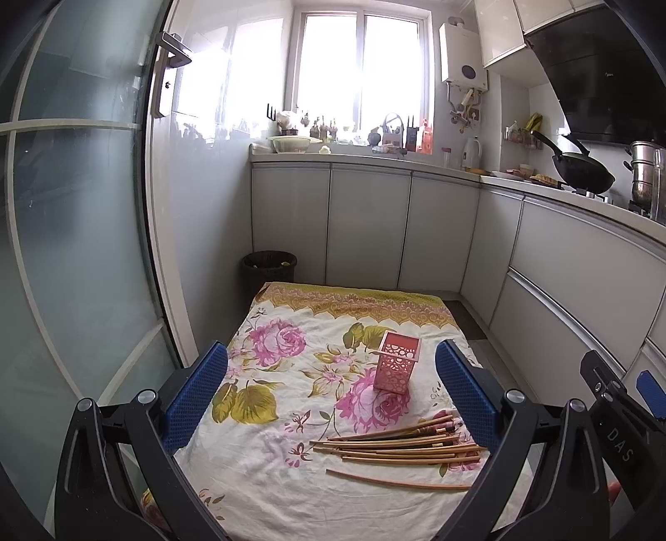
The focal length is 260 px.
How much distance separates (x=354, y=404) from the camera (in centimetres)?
44.5

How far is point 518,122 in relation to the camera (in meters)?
1.17

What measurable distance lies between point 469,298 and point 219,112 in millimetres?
1501

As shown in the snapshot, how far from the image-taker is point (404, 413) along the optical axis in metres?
0.42

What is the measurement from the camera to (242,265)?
111.0 cm

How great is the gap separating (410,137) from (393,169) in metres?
0.65

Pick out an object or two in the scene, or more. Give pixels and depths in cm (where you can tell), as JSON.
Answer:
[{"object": "floral cloth", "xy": [291, 374], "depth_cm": 51.0}, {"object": "glass door", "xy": [75, 250]}, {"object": "grey cabinets", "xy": [366, 228], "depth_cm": 128.8}, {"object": "dark waste bin", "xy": [269, 266]}, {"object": "pink perforated holder", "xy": [396, 364], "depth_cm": 44.6}]

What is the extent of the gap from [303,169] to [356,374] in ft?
3.25

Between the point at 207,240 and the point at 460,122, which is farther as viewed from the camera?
the point at 460,122

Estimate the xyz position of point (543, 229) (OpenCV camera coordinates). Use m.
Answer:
(0.781, -0.161, 0.705)

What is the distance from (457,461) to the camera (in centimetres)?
30.6

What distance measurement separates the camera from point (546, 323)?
26.31 inches

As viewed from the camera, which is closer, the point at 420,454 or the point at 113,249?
the point at 113,249

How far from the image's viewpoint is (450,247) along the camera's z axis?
131.6 cm

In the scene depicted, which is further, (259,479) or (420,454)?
(420,454)

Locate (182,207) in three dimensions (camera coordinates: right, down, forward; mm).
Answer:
(-434, -189, 634)

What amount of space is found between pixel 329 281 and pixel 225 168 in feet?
2.62

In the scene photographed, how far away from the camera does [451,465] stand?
0.30 meters
